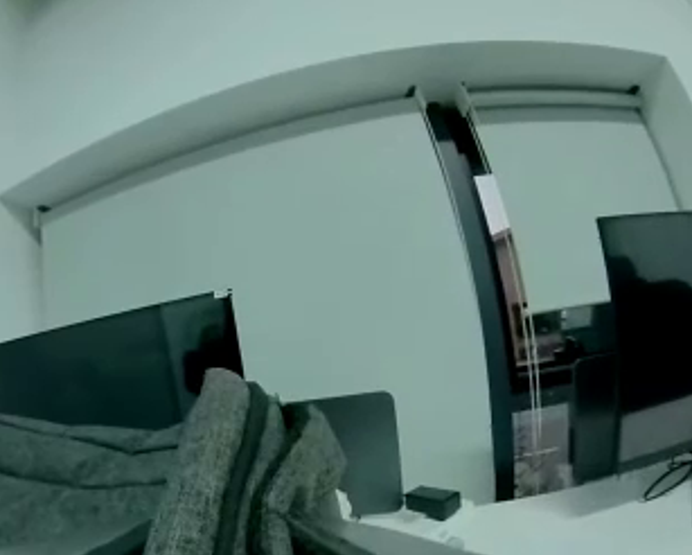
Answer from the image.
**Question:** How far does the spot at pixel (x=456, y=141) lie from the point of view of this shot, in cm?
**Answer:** I'd say 100.8 centimetres.

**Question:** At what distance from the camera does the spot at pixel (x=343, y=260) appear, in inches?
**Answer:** About 33.6 inches.

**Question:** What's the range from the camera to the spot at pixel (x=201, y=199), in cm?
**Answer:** Looks like 88.7 centimetres.

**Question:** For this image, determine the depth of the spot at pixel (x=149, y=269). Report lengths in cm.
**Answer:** Approximately 84.4 centimetres.

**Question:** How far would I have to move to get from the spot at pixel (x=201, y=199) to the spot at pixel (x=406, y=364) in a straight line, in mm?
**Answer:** 682 millimetres

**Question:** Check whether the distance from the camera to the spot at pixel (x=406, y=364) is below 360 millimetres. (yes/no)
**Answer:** No.

